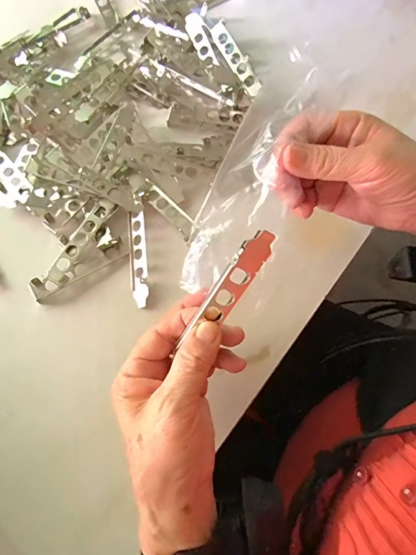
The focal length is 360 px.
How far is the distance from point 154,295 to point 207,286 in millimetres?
99

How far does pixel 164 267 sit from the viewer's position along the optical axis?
36.6cm

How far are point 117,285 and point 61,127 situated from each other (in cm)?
19.6

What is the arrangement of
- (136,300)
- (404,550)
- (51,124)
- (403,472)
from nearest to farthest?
(404,550) < (403,472) < (136,300) < (51,124)

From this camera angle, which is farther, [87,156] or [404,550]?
[87,156]

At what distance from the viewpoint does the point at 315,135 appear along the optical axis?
0.272m

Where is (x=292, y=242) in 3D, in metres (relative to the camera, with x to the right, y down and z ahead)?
(0.086, -0.036, 0.364)

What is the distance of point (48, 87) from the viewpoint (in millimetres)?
424

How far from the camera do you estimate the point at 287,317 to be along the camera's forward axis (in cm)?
35.2

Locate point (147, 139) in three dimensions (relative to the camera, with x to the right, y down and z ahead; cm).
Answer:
(-6.7, -15.3, 39.4)

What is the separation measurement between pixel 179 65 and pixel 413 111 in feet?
0.936

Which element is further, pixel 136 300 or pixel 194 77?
pixel 194 77

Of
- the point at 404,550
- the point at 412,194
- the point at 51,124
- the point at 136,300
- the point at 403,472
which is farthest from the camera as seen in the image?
the point at 51,124

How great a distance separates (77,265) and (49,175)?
99mm

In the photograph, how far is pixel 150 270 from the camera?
1.203ft

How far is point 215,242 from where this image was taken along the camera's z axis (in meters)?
0.270

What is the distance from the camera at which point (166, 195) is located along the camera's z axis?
0.381 metres

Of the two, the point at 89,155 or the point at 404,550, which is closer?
the point at 404,550

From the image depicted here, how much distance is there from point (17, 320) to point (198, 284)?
205 millimetres

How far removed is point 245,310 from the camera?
353mm

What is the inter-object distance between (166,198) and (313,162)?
0.562 feet

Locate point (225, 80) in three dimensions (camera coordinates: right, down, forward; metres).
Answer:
(0.020, -0.236, 0.429)

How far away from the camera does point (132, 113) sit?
397mm
